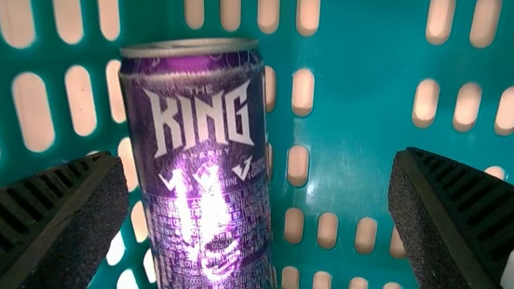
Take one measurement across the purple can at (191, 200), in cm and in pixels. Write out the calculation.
Physical span ≈ 4.9 cm
Opposite edges: (142, 203), (268, 196)
Span in the image = √((268 - 142)² + (203 - 196)²) = 126 px
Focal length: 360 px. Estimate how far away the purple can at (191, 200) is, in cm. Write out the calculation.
Distance = focal length · physical span / span in the image = 360 · 4.9 / 126 = 14.0 cm
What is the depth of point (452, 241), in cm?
7.7
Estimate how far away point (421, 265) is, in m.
0.093
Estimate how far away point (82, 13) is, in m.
0.125
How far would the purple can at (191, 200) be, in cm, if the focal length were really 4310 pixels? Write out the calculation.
Distance = focal length · physical span / span in the image = 4310 · 4.9 / 126 = 167.6 cm
